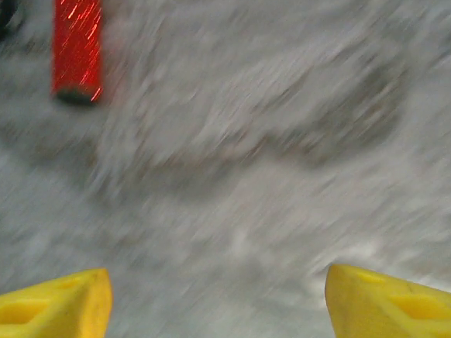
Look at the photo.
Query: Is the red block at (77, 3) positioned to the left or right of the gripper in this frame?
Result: left
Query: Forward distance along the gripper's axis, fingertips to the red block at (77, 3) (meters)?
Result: ~0.236 m
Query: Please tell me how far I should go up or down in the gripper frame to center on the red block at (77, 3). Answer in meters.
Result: 0.090 m up
